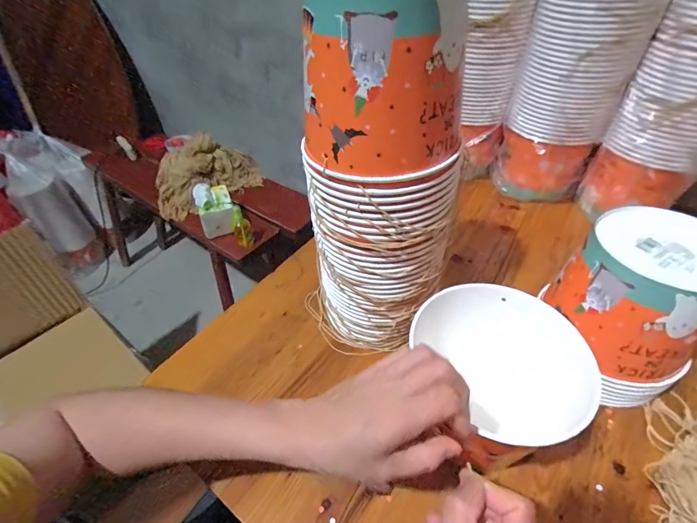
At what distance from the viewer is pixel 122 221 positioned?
4.894ft

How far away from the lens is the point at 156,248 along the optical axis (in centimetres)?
165.2

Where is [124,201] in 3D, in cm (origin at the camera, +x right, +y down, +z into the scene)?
(-95.7, -25.4, 147.8)

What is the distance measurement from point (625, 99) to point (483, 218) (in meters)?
0.278

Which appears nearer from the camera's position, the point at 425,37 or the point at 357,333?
the point at 425,37

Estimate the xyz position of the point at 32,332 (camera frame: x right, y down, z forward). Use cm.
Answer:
(-75.6, 17.0, 82.9)

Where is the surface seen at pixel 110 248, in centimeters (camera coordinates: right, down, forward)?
(-103.4, -5.7, 150.5)

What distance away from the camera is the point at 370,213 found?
33.4 centimetres

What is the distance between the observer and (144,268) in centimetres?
162.1

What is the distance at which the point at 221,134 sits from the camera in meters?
1.081

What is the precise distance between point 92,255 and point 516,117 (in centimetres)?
163.7

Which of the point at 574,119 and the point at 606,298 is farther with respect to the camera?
the point at 574,119

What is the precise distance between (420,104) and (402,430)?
0.807 feet

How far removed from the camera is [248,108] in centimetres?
110.3

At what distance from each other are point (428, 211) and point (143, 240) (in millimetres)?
1616

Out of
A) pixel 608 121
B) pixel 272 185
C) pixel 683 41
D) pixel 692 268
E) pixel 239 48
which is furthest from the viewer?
pixel 272 185

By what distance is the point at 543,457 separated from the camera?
0.382 metres

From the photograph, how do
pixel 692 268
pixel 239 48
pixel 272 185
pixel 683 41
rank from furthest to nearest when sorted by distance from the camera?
pixel 272 185, pixel 239 48, pixel 683 41, pixel 692 268

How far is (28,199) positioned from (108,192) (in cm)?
24.7

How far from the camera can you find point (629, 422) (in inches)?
15.66

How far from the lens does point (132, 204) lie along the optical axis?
150.5 centimetres

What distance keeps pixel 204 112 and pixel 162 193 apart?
27.2 cm

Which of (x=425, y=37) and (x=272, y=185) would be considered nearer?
(x=425, y=37)
